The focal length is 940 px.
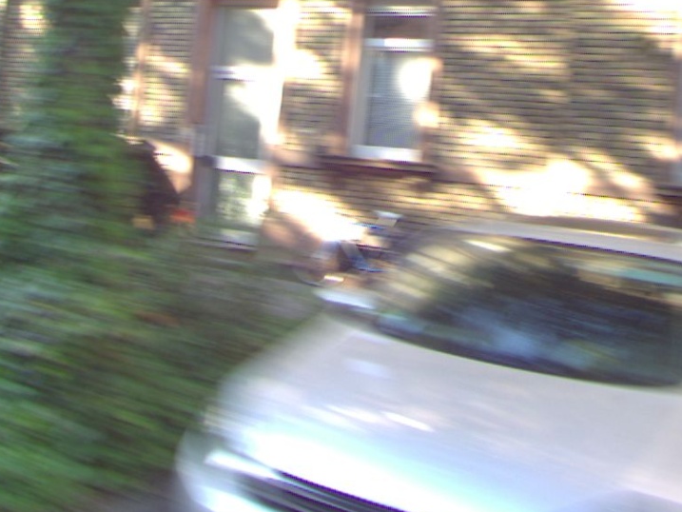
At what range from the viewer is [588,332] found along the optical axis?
17.9 feet

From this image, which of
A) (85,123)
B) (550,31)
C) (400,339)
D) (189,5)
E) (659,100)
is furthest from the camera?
(189,5)

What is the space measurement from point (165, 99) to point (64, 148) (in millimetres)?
8801

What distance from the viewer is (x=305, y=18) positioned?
12.1 meters

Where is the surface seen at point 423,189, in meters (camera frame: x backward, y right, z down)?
(-11.33, 0.99, -0.78)

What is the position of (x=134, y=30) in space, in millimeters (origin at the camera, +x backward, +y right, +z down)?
(-4698, -1051, -1102)

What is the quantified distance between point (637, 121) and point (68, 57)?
709 centimetres

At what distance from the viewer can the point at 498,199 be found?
10.9m

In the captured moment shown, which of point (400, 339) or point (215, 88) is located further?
point (215, 88)

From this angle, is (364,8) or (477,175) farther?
(364,8)

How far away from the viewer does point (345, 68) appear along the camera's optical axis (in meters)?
11.9

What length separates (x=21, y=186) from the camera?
15.5 feet

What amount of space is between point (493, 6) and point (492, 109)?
1189mm

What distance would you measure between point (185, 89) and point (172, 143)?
0.74 meters

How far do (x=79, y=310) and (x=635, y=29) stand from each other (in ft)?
25.2

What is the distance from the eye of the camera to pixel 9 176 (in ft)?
15.8

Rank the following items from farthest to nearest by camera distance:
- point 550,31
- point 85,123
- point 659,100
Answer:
point 550,31
point 659,100
point 85,123

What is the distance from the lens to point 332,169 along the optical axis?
11840mm

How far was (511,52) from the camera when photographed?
10.8 metres

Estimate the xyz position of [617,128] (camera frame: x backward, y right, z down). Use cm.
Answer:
(-1015, 299, -134)

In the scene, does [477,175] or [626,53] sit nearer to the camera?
[626,53]

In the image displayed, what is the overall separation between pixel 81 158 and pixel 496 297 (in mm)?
2181

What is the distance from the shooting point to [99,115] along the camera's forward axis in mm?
4627
